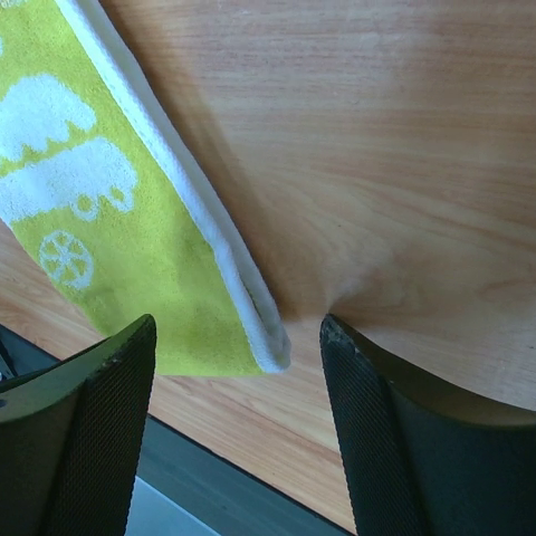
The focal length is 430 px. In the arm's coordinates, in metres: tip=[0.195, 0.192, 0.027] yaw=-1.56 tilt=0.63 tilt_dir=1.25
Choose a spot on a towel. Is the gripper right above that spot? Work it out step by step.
Towel: at (32, 89)
Where the gripper would land: (245, 319)
Error right in the picture ~ -0.088 m
Error up in the picture ~ 0.065 m
Picture right, in the arm's axes = (cos(yaw), sin(yaw)) = (cos(-1.56), sin(-1.56)) = (0.011, -1.000)
Picture up, in the arm's axes = (-sin(yaw), cos(yaw)) = (1.000, 0.011)
Move = error right * picture right + error up * picture up = -0.088 * (0.011, -1.000) + 0.065 * (1.000, 0.011) = (0.064, 0.089) m
Goal = tip + move = (0.195, 0.192) + (0.064, 0.089) = (0.259, 0.281) m
Distance to move = sqrt(0.064**2 + 0.089**2) = 0.110 m
Lined up (within 0.02 m)? 0.110 >= 0.02, so no
